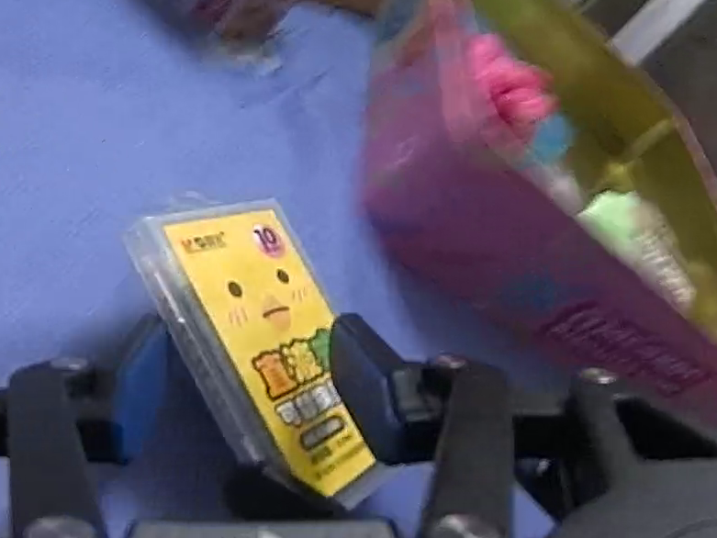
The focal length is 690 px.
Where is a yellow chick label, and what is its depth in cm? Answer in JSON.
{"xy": [268, 309], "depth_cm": 17.0}
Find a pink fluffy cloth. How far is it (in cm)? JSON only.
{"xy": [518, 90], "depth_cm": 28.4}
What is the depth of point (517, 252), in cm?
25.6
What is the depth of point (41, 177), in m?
0.198
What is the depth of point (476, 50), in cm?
29.1
